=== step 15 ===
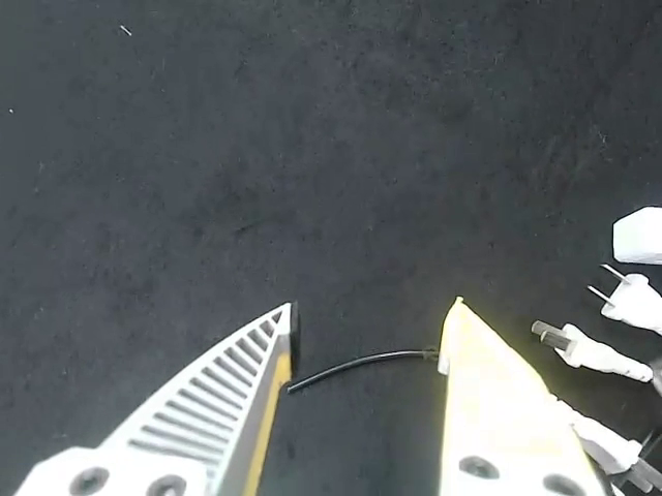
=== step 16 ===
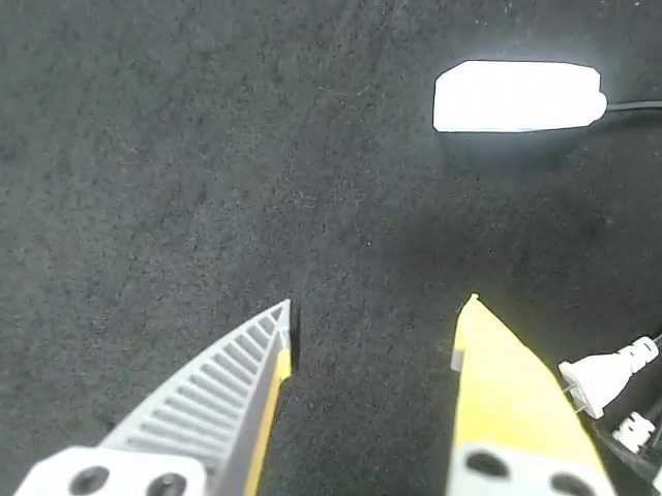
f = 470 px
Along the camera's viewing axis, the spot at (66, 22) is one hundred sixty-nine millimetres out.
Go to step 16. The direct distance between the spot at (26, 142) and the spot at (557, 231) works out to two hundred nine millimetres.
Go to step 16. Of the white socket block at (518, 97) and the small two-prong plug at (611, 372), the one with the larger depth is the small two-prong plug.
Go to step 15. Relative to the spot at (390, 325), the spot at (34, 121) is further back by forty-one millimetres.
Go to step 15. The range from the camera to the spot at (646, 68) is two hundred forty-six millimetres.
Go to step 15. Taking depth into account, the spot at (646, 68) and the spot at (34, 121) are three hundred forty-one millimetres apart.
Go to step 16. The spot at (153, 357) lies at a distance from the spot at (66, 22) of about one hundred thirty-two millimetres.
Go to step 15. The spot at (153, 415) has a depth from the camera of eighty-seven millimetres.
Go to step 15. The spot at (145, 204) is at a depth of two hundred sixty-two millimetres.
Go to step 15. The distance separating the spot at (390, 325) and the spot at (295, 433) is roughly seventy-one millimetres.
